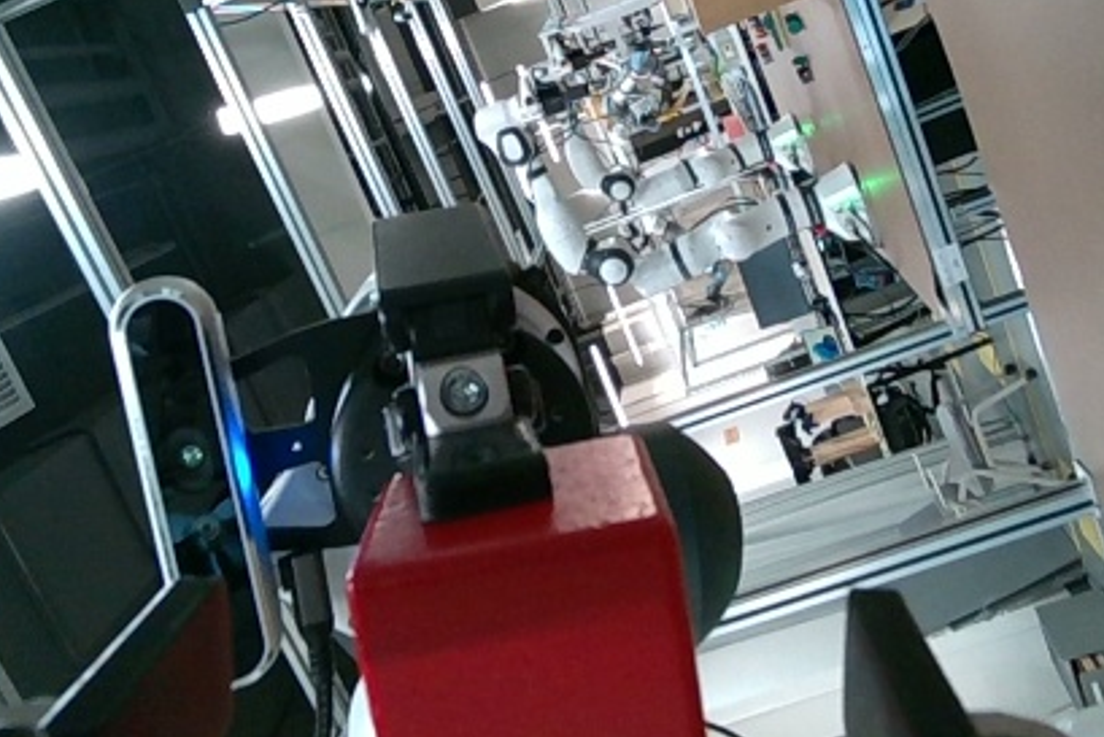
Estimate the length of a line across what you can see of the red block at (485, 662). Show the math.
Real size ≈ 6.5 cm
Opposite edges: (368, 686), (686, 623)
Size in the image = √((686 - 368)² + (686 - 623)²) = 324 px
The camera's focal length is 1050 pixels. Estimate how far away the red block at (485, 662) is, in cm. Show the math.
Depth = focal length · real size / size in the image = 1050 · 6.5 / 324 = 21.1 cm
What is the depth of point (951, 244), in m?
2.074
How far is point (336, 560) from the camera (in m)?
0.376
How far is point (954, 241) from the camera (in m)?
2.075
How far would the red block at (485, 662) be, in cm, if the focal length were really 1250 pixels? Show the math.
Depth = focal length · real size / size in the image = 1250 · 6.5 / 324 = 25.1 cm
